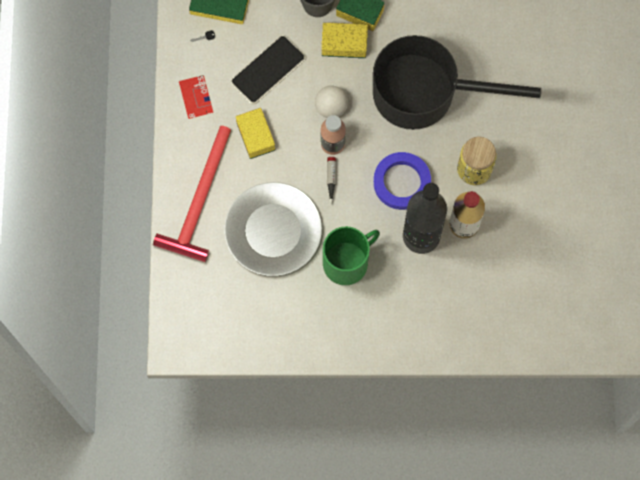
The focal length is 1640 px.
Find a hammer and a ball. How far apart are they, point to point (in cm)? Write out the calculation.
Hammer: pixel (196, 205), depth ≈ 326.1 cm
Ball: pixel (331, 101), depth ≈ 327.9 cm
Offset across the image ≈ 34.0 cm
Depth offset = 327.9 - 326.1 = 1.8 cm
Straight-line distance = √(offset across the image² + depth offset²) = √(34.0² + 1.8²) = 34.0 cm
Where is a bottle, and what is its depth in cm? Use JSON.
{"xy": [333, 135], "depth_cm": 322.2}
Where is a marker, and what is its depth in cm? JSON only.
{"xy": [331, 176], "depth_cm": 328.5}
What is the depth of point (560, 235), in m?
3.270
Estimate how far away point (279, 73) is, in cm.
335.6
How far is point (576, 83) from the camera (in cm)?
335.8
